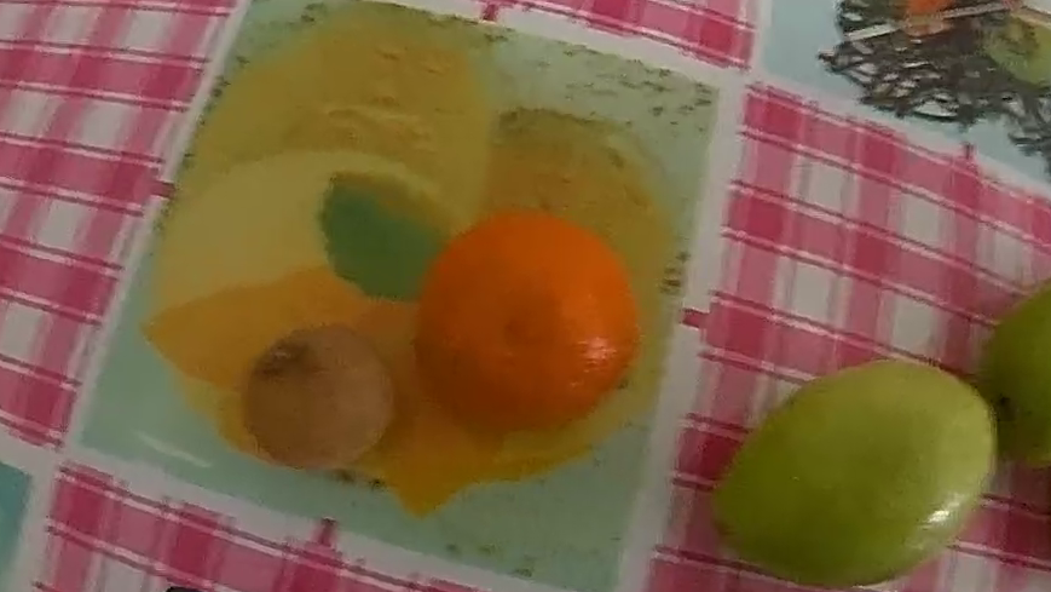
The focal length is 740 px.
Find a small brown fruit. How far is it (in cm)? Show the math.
Pixel: (321, 396)
Edge pixels: (238, 398), (392, 398)
Size in the image = 392 - 238 = 154 px
Real size ≈ 2.7 cm
Depth = focal length · real size / size in the image = 740 · 2.7 / 154 = 13.0 cm
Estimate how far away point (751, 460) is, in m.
0.119
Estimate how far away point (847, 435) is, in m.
0.113
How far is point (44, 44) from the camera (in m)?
0.152
